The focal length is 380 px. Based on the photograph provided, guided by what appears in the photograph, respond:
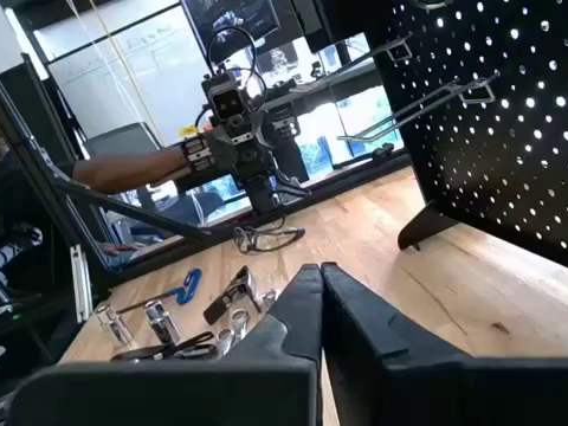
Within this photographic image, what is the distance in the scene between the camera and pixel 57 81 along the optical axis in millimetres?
2768

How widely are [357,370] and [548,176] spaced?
304 mm

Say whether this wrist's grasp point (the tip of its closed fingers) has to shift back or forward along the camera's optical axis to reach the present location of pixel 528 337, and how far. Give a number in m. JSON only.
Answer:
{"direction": "forward", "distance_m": 0.184}

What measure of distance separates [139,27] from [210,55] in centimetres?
165.6

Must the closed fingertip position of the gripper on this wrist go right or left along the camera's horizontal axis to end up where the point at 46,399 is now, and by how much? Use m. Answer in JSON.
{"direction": "left", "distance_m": 0.034}

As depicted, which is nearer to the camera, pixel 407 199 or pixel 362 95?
pixel 407 199

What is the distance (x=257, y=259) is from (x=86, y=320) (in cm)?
32.6

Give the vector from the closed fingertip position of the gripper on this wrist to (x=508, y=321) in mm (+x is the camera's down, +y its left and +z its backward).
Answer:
(71, -175, -206)

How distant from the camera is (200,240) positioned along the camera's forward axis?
2.536 ft

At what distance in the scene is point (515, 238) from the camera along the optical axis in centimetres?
37.0

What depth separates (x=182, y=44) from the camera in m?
2.69

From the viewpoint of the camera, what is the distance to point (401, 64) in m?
0.42

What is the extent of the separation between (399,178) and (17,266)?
836mm

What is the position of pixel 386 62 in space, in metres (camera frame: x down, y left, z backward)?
(-0.174, -0.118, -0.442)

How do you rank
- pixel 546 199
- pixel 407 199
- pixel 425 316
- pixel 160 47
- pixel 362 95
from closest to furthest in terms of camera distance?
pixel 546 199 < pixel 425 316 < pixel 407 199 < pixel 362 95 < pixel 160 47

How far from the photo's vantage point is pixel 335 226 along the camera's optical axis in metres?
0.63

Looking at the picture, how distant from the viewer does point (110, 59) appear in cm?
272.2

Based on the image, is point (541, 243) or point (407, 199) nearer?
point (541, 243)

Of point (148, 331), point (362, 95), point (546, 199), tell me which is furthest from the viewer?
point (362, 95)

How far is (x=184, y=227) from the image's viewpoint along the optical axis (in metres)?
0.76

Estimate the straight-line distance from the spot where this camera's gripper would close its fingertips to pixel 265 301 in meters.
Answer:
0.40

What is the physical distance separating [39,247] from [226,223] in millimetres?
434

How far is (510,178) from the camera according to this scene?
0.34 meters

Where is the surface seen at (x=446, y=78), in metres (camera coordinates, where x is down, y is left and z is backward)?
(-0.126, -0.153, -0.359)

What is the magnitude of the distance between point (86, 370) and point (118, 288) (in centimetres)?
79.6

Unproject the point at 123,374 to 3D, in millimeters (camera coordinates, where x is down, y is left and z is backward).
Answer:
(15, 15, -35)

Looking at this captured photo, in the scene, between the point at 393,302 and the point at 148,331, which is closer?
the point at 393,302
